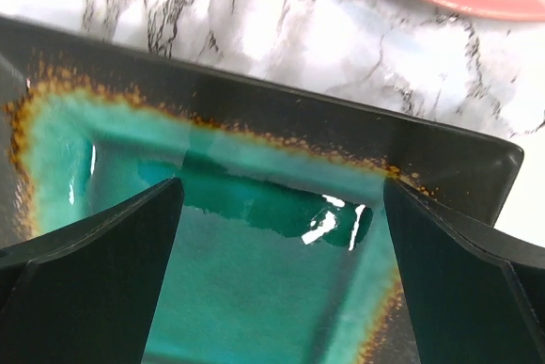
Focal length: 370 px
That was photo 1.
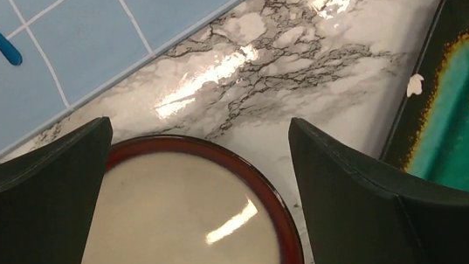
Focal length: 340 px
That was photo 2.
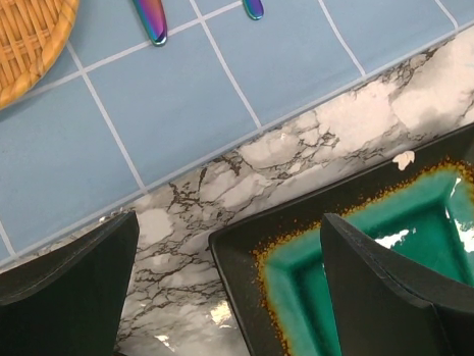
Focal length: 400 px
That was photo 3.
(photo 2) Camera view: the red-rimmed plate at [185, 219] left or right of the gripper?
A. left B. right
A
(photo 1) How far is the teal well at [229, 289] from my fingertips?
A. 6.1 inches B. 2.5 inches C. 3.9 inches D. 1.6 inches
B
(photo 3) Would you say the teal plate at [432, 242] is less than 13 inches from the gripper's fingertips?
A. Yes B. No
A
